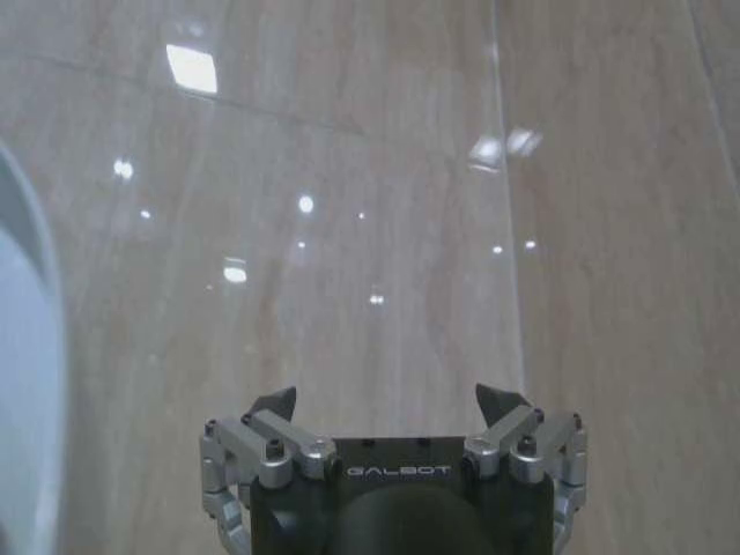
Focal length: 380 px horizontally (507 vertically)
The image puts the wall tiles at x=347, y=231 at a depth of 21 inches.
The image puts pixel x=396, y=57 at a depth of 29 inches.
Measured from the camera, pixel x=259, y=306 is 19 inches away.
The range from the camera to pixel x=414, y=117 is 26 inches.
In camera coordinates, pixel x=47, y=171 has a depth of 19 inches.
